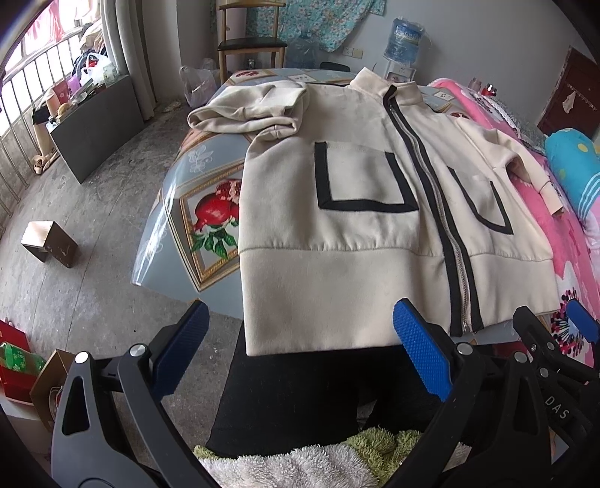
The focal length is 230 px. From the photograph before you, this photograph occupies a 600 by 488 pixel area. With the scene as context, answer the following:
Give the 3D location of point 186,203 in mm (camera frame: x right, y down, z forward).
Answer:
(-134, -42, 242)

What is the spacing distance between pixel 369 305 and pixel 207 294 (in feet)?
0.483

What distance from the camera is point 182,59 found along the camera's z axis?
1035 millimetres

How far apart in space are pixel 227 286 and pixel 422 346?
17.1 cm

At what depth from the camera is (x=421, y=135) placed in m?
0.361

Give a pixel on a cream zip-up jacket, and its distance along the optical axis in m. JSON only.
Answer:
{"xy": [337, 233], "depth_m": 0.222}

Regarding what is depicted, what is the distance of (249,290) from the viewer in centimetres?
18.7

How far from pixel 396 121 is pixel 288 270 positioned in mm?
358

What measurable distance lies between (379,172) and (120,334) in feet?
2.836

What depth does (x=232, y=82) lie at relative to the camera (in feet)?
1.506

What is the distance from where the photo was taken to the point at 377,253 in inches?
8.38

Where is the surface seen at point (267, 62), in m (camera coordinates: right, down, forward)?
(-0.287, -1.470, 1.488)

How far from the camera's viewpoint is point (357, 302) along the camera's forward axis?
0.194m

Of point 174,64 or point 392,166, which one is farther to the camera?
point 174,64

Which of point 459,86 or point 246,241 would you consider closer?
point 246,241

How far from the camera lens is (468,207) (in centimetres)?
26.9

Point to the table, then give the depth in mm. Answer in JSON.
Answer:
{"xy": [187, 210], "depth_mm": 237}

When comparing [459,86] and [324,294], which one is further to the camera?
[459,86]

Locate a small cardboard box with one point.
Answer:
[49,244]

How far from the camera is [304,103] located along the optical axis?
13.61 inches
